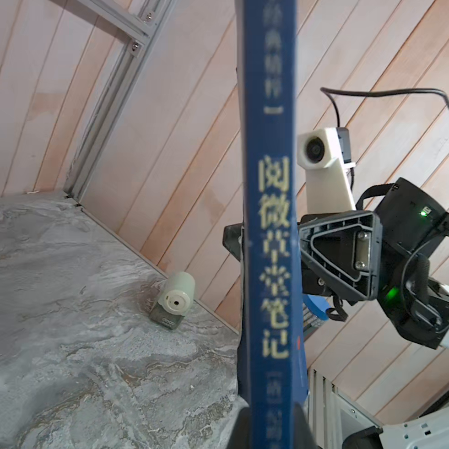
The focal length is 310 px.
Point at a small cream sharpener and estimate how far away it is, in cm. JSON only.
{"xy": [174, 300], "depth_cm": 54.2}
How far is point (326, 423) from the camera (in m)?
0.652
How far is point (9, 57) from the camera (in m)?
0.455
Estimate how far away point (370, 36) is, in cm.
60.9
